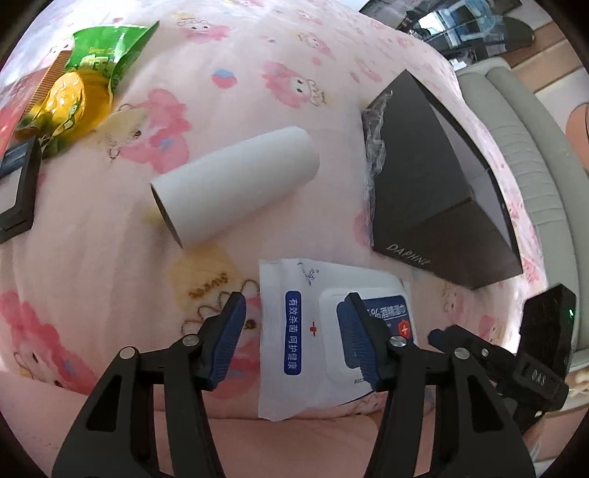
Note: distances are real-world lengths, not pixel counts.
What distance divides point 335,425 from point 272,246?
169 mm

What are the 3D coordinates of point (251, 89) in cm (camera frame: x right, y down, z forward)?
(-4.0, -14.6, 18.2)

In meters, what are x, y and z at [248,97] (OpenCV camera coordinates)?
(-0.041, -0.131, 0.177)

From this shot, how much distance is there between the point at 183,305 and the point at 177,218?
0.05 metres

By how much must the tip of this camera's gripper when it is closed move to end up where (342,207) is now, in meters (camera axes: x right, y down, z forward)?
(0.045, -0.063, 0.066)

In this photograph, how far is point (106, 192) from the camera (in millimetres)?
104

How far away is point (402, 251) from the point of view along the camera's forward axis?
0.21 metres

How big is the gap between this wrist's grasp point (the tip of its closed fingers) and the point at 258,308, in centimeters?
2.5

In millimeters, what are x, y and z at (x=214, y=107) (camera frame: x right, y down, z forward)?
(-66, -111, 159)

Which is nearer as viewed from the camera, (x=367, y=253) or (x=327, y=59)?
(x=367, y=253)

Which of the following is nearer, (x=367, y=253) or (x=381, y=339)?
(x=381, y=339)

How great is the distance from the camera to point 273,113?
0.606ft

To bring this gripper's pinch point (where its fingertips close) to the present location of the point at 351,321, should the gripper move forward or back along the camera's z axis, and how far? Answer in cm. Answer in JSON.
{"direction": "back", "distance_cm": 2.8}

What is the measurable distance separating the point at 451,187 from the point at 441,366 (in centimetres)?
13.7

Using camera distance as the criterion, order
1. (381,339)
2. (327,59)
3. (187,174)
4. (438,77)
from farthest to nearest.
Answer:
(438,77)
(327,59)
(187,174)
(381,339)

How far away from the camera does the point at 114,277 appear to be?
9.8cm

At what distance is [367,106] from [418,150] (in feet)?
0.53

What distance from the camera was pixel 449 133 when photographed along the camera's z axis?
0.29 metres

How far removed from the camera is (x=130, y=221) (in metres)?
0.11

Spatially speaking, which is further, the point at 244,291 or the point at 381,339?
the point at 244,291

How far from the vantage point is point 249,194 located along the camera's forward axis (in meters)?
0.12

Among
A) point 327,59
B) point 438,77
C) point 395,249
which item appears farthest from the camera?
point 438,77

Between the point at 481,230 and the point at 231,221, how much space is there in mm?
212

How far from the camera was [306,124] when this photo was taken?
0.20 meters

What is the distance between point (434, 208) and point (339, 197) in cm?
8.5

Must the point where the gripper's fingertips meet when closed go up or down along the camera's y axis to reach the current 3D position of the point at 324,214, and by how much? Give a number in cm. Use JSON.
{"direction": "up", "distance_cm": 5.5}

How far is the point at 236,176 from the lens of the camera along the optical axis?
0.369 ft
